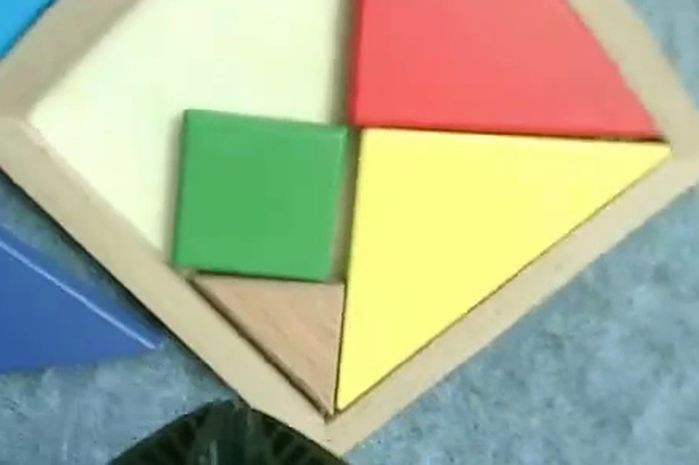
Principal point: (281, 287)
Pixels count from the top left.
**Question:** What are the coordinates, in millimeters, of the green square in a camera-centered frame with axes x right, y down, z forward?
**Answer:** -5, -24, 154

